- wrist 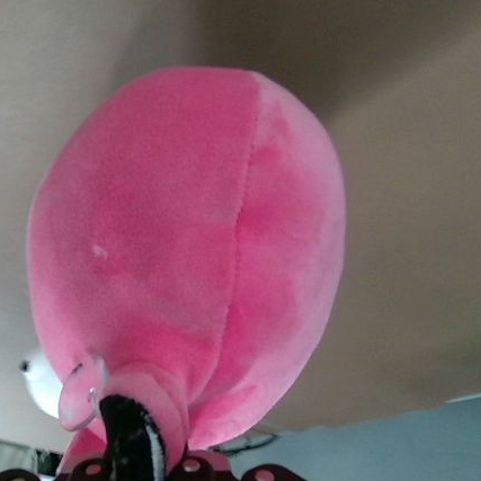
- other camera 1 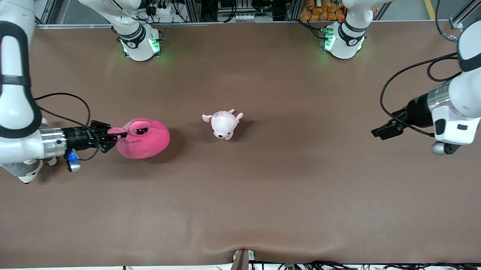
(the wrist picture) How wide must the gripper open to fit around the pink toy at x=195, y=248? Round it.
5 inches
